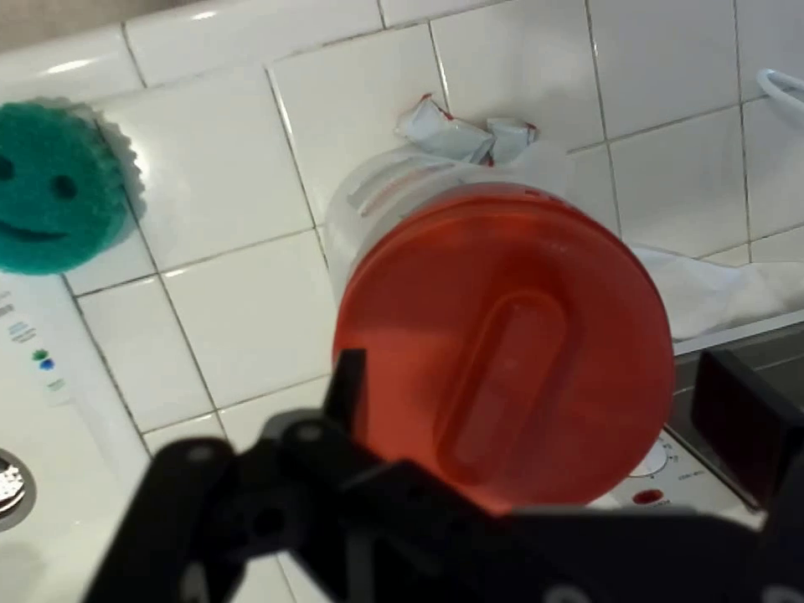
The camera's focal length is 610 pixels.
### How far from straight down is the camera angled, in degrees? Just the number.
20

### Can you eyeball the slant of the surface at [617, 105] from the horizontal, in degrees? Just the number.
0

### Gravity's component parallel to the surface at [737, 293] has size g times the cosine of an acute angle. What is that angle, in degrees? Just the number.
75

